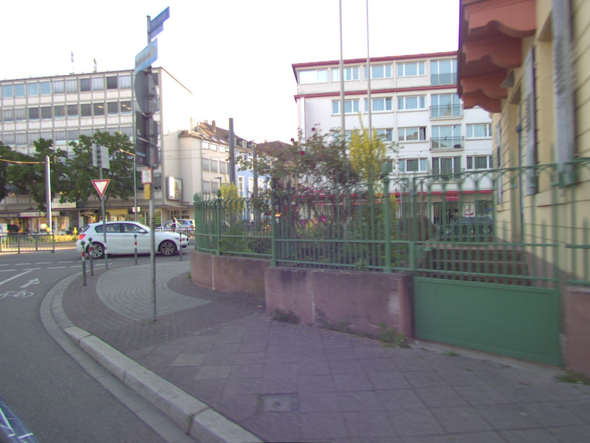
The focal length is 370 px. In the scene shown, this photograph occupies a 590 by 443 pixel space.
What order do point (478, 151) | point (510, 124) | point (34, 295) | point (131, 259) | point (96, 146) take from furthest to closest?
point (96, 146) > point (131, 259) > point (510, 124) > point (34, 295) > point (478, 151)

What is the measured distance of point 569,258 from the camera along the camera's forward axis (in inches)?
138

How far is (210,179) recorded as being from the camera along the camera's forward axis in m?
51.7

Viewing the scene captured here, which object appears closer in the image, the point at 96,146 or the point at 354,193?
the point at 354,193

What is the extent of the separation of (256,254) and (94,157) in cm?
4119

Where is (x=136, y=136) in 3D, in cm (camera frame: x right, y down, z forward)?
(-208, -109, 481)

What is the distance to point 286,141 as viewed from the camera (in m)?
5.01

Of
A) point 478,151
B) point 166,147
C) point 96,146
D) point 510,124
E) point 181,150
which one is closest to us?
point 478,151

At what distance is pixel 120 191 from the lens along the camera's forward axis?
4008cm

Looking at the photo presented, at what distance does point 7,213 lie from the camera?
147ft

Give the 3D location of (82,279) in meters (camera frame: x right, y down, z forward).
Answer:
(-5.36, 1.42, 9.21)

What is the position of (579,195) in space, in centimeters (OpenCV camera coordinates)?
(280, -25, 368)

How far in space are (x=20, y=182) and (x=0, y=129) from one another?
9.44 m

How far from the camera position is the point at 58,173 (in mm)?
39470

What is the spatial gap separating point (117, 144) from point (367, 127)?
39.5 meters

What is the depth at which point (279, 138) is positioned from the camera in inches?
211

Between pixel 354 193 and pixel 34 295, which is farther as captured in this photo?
pixel 34 295

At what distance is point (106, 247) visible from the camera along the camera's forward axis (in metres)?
14.2

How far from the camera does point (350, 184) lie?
206 inches

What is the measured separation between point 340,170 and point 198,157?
1874 inches

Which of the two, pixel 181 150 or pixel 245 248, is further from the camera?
pixel 181 150

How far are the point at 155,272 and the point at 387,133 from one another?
24.8 feet

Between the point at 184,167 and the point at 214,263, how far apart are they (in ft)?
147
